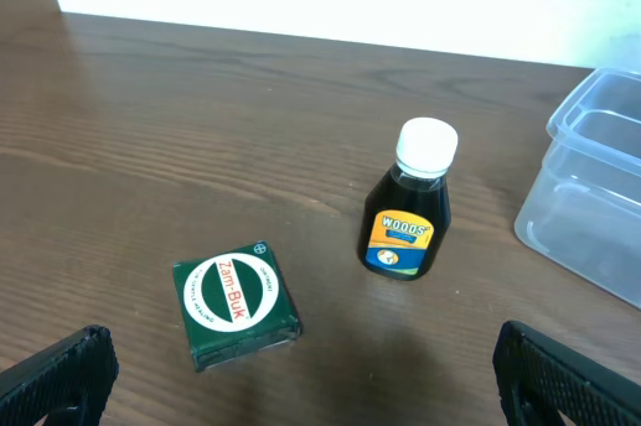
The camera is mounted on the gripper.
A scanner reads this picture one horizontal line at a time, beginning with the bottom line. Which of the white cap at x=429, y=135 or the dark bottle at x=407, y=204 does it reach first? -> the dark bottle
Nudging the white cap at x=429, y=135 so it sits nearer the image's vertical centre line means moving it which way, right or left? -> left
